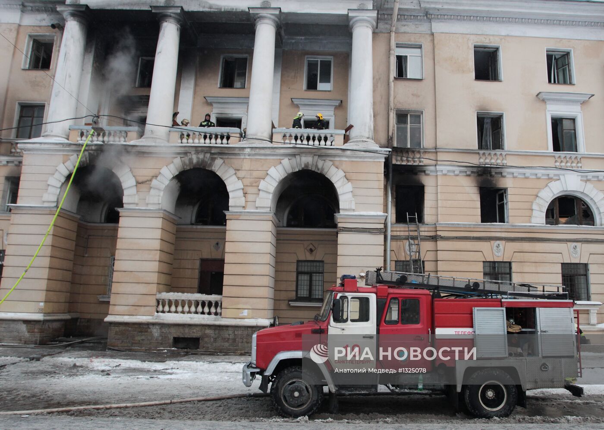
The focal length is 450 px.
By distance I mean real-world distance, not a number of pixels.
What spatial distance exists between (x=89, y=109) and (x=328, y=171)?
1149 centimetres

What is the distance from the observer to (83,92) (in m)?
20.5

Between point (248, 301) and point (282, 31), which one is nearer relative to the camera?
point (248, 301)

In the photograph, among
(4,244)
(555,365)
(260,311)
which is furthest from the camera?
(4,244)

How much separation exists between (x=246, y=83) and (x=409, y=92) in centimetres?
770

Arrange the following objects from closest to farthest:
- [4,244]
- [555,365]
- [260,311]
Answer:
1. [555,365]
2. [260,311]
3. [4,244]

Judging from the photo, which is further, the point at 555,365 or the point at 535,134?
the point at 535,134

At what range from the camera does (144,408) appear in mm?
9234

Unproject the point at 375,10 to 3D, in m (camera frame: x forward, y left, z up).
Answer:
(19.30, -3.15, 8.71)

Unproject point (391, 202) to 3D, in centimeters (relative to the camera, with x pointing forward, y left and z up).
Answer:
(2047, -406, 57)

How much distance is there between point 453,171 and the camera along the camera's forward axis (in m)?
20.2

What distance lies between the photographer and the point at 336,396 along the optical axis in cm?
899

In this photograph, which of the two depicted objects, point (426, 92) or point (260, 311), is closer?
point (260, 311)

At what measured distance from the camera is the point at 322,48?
21.7 meters

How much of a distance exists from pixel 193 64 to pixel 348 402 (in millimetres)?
17340

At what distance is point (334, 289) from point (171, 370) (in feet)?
22.2

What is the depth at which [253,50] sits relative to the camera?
70.4 feet

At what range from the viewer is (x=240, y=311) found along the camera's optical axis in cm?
1680

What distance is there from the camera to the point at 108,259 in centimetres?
2048

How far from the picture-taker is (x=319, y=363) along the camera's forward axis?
8.82 metres

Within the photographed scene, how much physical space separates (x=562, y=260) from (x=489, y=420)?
13.4 m

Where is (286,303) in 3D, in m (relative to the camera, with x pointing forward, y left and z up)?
(19.83, 0.69, -3.86)

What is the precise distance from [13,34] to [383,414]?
23661 millimetres
